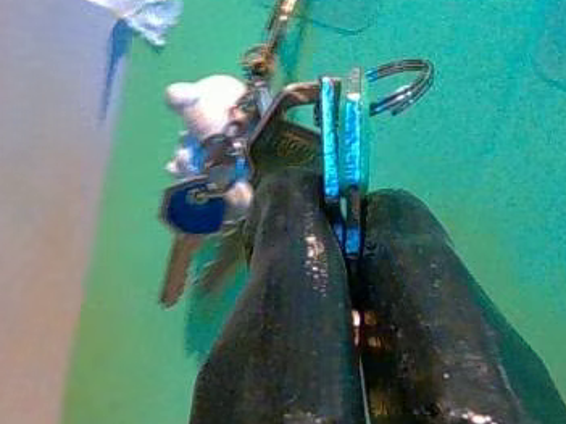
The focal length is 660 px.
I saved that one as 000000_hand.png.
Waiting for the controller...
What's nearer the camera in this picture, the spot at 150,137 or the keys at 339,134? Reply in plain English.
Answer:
In this photo, of the spot at 150,137 and the keys at 339,134, the one closer to the camera is the keys at 339,134.
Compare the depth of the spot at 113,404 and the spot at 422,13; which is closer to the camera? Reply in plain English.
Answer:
Between the spot at 113,404 and the spot at 422,13, the lens is nearest to the spot at 422,13.
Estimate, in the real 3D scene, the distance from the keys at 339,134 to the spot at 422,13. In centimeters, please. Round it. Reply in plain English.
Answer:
The real-world distance between the keys at 339,134 and the spot at 422,13 is approximately 11 cm.
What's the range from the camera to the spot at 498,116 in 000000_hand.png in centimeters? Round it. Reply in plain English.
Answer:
The depth of the spot at 498,116 in 000000_hand.png is 17 cm.
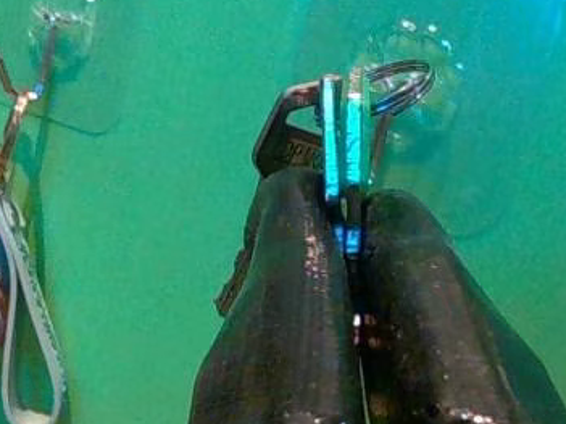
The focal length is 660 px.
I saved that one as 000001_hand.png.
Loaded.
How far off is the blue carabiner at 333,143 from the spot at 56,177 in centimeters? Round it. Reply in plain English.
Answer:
Straight-line distance, the spot at 56,177 to the blue carabiner at 333,143: 12 cm.
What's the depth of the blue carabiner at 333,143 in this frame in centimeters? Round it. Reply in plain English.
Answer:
Along the camera's viewing axis, the blue carabiner at 333,143 is 9 cm out.
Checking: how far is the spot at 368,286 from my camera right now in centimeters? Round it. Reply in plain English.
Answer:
Seen from the camera, the spot at 368,286 lies at a depth of 8 cm.
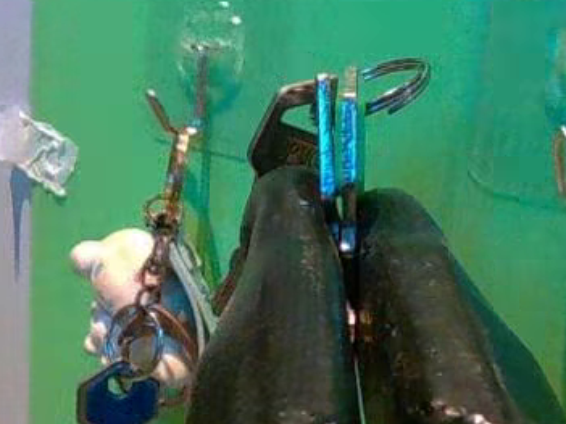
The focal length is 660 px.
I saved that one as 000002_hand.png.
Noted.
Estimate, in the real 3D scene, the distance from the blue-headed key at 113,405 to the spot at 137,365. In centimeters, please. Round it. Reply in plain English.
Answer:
The Euclidean distance from the blue-headed key at 113,405 to the spot at 137,365 measures 1 cm.
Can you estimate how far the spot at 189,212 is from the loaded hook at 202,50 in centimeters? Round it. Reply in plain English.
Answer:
As the crow flies, the loaded hook at 202,50 to the spot at 189,212 is 5 cm.
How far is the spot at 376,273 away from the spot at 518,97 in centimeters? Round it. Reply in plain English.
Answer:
The spot at 376,273 and the spot at 518,97 sit about 7 cm from each other.
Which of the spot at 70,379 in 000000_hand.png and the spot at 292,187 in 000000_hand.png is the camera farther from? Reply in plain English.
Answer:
Ranking the spot at 70,379 in 000000_hand.png and the spot at 292,187 in 000000_hand.png by depth, the farther comes out as the spot at 70,379 in 000000_hand.png.
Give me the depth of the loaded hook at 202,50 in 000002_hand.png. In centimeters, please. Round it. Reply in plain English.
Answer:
The scene depth at the loaded hook at 202,50 in 000002_hand.png is 18 cm.
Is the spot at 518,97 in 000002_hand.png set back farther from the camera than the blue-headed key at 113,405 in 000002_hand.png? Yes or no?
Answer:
no
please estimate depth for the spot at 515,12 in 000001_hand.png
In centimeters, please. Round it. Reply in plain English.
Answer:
Relative to the camera, the spot at 515,12 in 000001_hand.png sits at a depth of 13 cm.
